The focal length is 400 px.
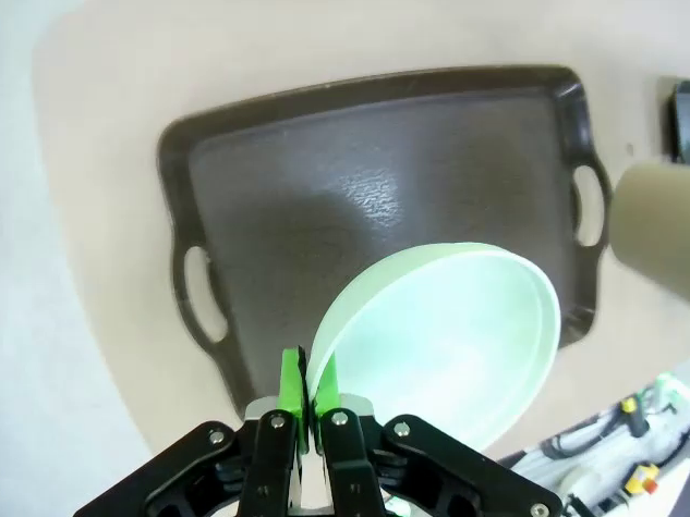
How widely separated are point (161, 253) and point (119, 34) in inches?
8.10

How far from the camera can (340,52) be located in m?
0.31

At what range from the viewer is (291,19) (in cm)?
29.3

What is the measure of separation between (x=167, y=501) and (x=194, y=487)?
0.034ft

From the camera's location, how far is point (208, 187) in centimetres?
31.4

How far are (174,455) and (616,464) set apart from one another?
1048mm

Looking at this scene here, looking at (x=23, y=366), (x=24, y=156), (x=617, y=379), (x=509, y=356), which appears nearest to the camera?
(x=509, y=356)

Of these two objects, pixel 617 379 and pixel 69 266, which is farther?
pixel 617 379

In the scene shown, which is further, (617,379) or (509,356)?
(617,379)

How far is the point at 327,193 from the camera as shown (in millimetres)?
329

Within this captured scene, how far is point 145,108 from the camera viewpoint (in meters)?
0.29

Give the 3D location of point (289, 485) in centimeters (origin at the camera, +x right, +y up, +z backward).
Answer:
(-1.3, -5.2, -8.0)

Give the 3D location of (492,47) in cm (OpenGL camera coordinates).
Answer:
(13.9, 20.0, -32.0)

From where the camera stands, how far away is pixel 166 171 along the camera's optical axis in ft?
0.94

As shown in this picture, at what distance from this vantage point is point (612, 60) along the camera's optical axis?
1.119 feet

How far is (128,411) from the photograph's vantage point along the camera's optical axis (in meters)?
0.35

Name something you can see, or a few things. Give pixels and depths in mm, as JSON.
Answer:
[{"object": "bare tray", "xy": [367, 171], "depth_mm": 330}]

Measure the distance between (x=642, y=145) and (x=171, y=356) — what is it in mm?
576
